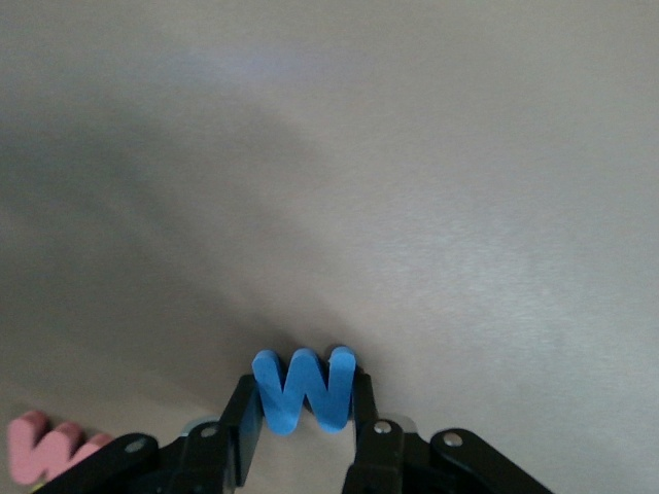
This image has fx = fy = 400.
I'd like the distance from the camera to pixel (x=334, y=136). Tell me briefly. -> I'd estimate 149 mm.
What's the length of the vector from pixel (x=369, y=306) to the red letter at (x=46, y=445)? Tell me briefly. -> Around 131 mm, point to point.
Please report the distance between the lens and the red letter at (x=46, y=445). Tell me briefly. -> It's 147 mm away.
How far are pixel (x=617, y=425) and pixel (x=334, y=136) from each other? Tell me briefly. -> Roughly 162 mm in a straight line.
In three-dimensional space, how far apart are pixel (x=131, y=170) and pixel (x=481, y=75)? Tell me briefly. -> 136 mm or so.
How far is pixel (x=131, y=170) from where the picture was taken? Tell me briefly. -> The camera is 148 mm from pixel (x=131, y=170).
